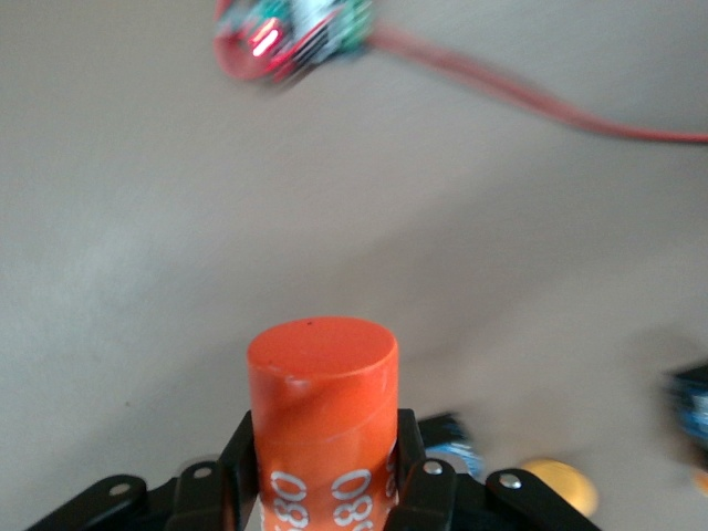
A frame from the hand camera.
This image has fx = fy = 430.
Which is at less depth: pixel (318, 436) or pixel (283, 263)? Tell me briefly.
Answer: That would be pixel (318, 436).
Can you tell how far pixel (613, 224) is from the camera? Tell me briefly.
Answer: The camera is 22.6 centimeters from pixel (613, 224).
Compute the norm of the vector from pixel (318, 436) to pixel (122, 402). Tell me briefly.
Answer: The distance is about 17.7 centimeters.
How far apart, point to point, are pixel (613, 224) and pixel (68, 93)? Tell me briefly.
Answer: ~27.9 centimeters
